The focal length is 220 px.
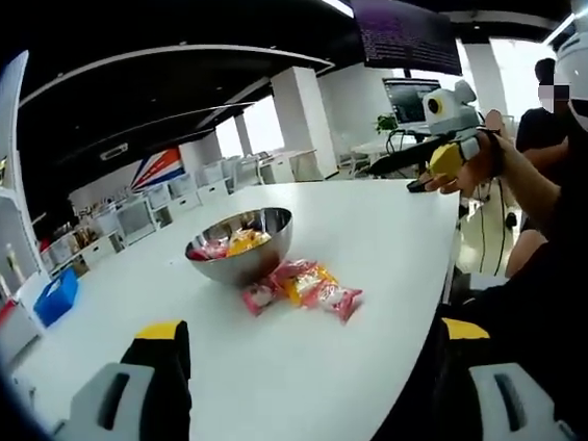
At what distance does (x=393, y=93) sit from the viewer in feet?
2.431

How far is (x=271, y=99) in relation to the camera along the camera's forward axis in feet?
16.254

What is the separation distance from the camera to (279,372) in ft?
0.627

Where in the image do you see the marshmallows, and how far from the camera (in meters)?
(303, 288), 0.295 meters

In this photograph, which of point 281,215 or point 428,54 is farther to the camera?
point 428,54

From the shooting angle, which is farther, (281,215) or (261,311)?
(281,215)

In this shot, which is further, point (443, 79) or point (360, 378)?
point (443, 79)

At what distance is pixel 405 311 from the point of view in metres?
0.219

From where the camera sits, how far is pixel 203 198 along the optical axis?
8.013ft

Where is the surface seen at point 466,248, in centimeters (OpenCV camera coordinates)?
(133.9, 22.2, 131.3)

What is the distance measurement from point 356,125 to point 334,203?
4591 millimetres

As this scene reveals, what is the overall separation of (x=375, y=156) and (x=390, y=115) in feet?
2.417

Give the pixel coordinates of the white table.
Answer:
(388, 226)

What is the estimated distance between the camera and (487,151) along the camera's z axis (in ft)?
0.664

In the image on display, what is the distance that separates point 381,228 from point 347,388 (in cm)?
33.4

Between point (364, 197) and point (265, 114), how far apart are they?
5.431m

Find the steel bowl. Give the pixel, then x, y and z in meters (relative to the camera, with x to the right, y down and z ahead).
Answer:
[240, 244], at (-0.090, 0.041, 0.364)

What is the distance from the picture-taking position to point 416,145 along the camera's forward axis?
0.277 metres

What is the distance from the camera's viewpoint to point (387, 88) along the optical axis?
2.421 feet

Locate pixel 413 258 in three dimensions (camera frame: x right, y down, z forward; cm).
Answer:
(18.7, 6.0, 30.4)
